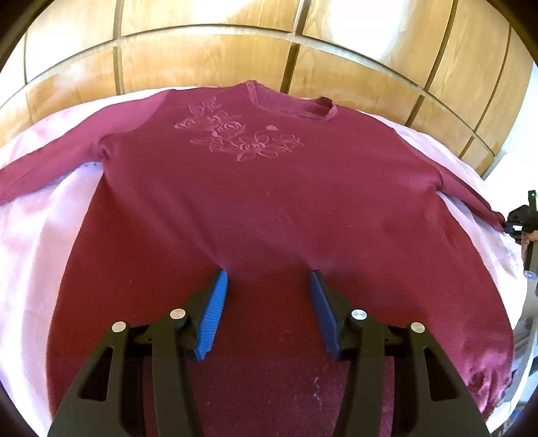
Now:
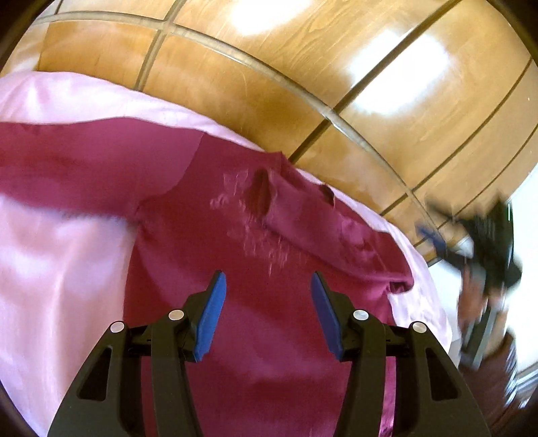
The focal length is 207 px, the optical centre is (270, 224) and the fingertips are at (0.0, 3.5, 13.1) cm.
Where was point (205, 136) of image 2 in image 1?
[170, 92]
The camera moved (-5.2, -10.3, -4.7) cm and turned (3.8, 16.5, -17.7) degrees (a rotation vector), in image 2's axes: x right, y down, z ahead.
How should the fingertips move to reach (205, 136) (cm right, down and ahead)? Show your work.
In image 1: (170, 92)
Lens distortion: too large to triangulate
Estimated depth: about 24.7 cm
Right of the camera: about -8.6 cm
Down from the camera: about -11.6 cm
Offset = (right, down, depth) - fingertips = (-8.6, -11.6, 24.7) - (0.0, 3.5, 13.1) = (-8.6, -15.1, 11.6) cm
If I closed now, would that point be between the fingertips? no
